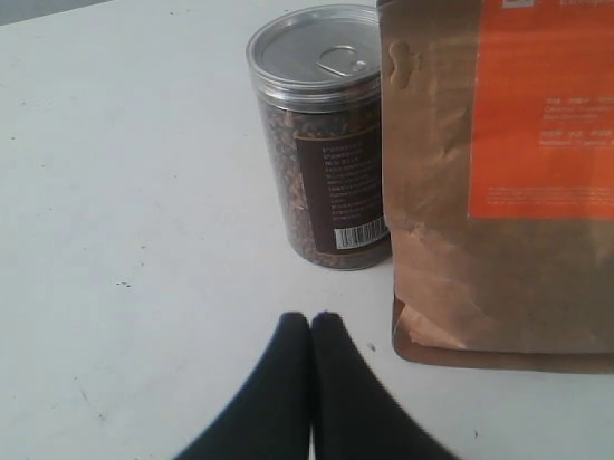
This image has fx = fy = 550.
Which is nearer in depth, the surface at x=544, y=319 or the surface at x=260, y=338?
The surface at x=544, y=319.
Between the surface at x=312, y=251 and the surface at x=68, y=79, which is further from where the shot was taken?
The surface at x=68, y=79.
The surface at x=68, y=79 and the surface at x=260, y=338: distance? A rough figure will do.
About 37cm.
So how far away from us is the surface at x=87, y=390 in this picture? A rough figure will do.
About 28cm.
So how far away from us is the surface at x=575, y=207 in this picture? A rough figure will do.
About 20cm.
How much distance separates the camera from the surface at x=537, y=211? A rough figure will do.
About 20cm.
